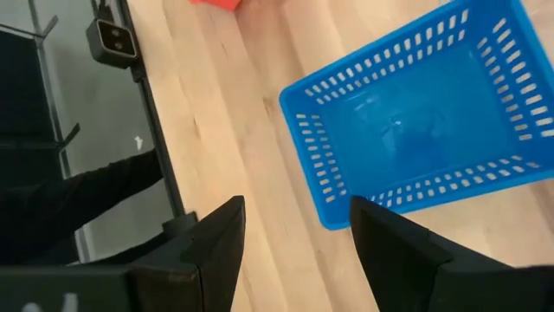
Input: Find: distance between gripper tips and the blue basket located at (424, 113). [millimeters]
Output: 169
